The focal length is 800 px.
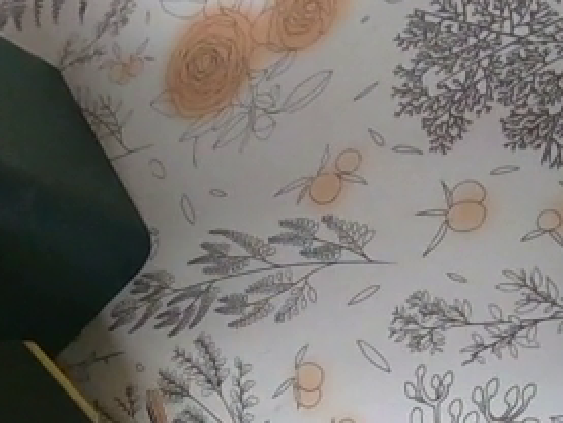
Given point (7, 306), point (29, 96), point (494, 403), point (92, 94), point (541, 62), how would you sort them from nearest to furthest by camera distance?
point (494, 403) < point (541, 62) < point (7, 306) < point (29, 96) < point (92, 94)

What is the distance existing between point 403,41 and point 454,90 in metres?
0.03

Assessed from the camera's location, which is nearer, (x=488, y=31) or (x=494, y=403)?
(x=494, y=403)

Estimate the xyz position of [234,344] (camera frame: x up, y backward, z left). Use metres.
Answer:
(-0.044, -0.258, 0.016)

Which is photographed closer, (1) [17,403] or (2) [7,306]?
(1) [17,403]

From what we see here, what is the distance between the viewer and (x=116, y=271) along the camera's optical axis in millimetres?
283

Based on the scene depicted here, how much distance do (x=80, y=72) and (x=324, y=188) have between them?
5.56 inches

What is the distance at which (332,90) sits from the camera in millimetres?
268

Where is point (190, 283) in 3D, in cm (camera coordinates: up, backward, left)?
(-2.5, -27.6, 3.2)

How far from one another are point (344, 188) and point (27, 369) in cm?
11.2

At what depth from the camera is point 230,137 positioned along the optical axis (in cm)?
28.6

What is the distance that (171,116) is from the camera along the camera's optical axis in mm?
305

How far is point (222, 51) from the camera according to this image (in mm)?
300

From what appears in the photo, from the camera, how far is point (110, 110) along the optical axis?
324mm

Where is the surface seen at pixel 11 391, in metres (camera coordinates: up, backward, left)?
(-0.050, -0.215, 0.076)

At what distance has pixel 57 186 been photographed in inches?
10.00

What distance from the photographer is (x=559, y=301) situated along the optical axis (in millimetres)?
210

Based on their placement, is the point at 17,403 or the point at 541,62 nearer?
the point at 17,403

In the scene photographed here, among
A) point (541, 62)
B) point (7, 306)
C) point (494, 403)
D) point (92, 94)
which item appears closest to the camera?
point (494, 403)

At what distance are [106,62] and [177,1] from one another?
4.1 centimetres

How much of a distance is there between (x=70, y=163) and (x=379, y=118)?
4.25 inches

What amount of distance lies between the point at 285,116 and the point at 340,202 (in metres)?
0.04

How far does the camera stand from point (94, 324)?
295mm
